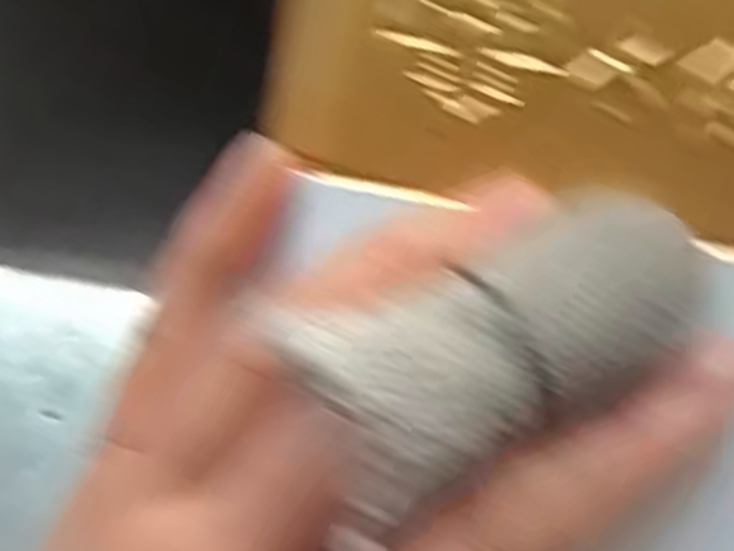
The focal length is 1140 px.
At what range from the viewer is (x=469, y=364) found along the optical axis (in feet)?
0.498

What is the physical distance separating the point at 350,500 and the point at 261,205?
0.184 feet

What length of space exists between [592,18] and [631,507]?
0.073 m

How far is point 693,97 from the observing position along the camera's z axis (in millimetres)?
170

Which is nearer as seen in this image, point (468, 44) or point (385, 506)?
point (385, 506)

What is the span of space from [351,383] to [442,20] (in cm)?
6.2

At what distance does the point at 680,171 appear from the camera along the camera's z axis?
173 millimetres

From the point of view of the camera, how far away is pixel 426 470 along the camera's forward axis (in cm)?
15.0

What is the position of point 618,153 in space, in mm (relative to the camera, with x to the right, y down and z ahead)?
(39, -19, 174)

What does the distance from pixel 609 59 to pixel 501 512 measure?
0.069m

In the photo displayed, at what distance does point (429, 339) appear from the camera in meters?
0.153

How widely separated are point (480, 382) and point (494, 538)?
0.025 meters

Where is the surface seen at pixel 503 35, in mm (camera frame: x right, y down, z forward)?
(21, -36, 172)

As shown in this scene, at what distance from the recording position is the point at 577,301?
15.7cm

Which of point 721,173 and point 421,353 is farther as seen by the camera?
point 721,173

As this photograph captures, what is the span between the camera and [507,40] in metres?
0.172

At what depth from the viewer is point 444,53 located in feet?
0.571

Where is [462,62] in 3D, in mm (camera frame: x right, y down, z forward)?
(15, -33, 174)

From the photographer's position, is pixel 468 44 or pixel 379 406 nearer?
pixel 379 406

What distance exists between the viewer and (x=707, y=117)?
0.171 meters

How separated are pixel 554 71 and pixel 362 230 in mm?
38
